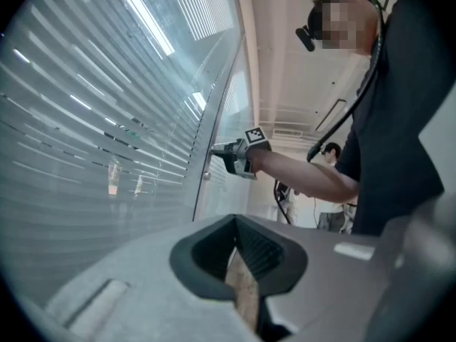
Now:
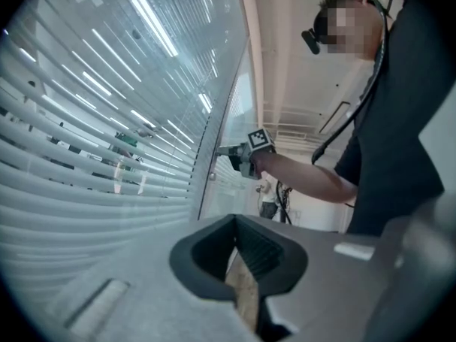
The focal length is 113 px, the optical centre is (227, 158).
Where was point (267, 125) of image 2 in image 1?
[263, 124]
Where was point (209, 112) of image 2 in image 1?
[203, 110]
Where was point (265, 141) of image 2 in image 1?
[262, 137]
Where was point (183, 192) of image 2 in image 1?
[178, 192]
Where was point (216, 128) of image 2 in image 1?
[210, 126]
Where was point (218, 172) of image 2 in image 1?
[212, 171]
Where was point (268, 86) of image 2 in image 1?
[264, 84]
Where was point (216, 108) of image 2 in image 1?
[210, 106]
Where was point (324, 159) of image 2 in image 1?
[321, 157]
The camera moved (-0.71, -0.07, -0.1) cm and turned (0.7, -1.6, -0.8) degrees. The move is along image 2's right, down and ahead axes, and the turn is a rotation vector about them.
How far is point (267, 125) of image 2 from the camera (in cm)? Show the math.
Match in image 1: (263, 124)
Lens distortion: small
With the camera's turn undone = (263, 124) rotated by (-0.7, 1.6, 0.8) degrees = (267, 126)
Shift in y = 126 - 125 = 1 px, too small to triangulate
Depth: about 383.6 cm
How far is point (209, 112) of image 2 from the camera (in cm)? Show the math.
Match in image 1: (203, 110)
Lens distortion: small
With the camera's turn undone = (203, 110) rotated by (-0.7, 1.6, 0.8) degrees = (207, 112)
Shift in x = 207 - 209 = -2 px, too small to triangulate
Depth: about 38.5 cm
